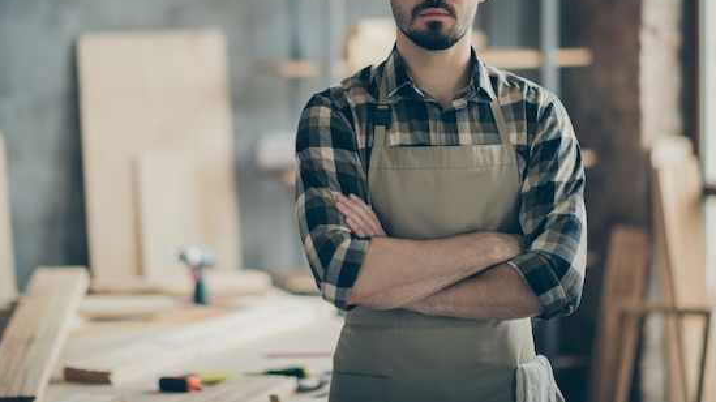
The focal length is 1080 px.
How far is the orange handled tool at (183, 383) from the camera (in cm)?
256.8
